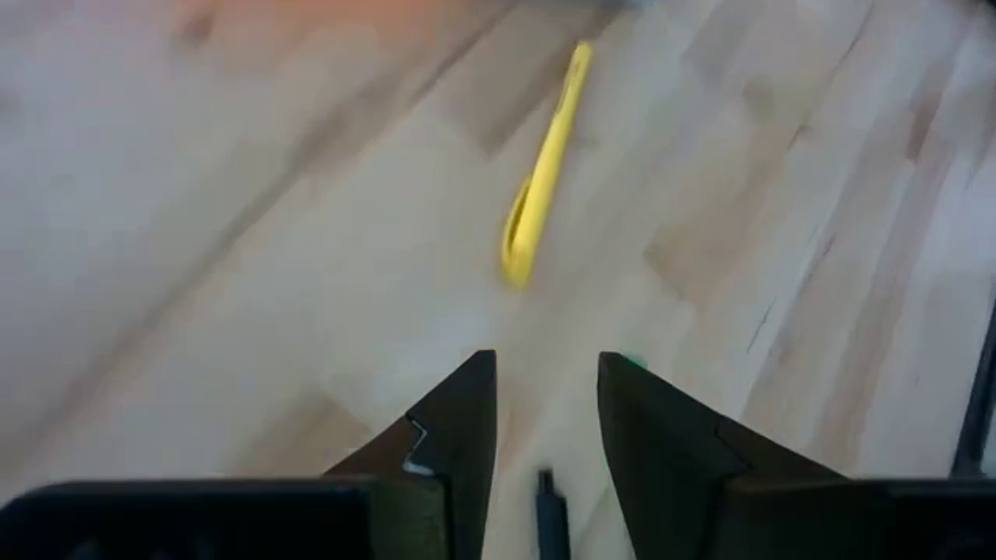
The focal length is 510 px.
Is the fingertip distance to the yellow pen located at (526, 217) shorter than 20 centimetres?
yes
